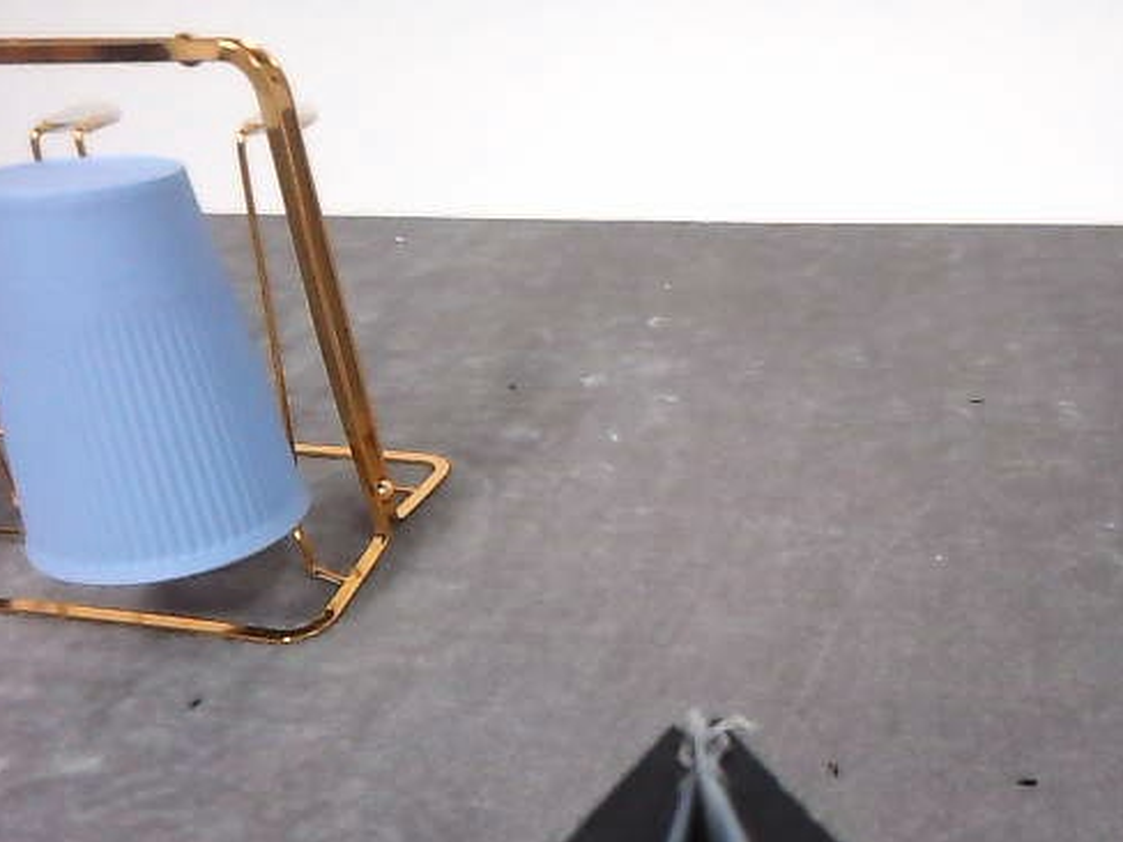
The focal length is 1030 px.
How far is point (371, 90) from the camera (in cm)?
71.9
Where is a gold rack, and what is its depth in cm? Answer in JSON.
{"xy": [392, 500], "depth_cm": 40.5}
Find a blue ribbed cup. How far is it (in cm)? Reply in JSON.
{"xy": [146, 438], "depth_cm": 28.9}
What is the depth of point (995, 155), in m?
0.695
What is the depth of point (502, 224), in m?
0.737
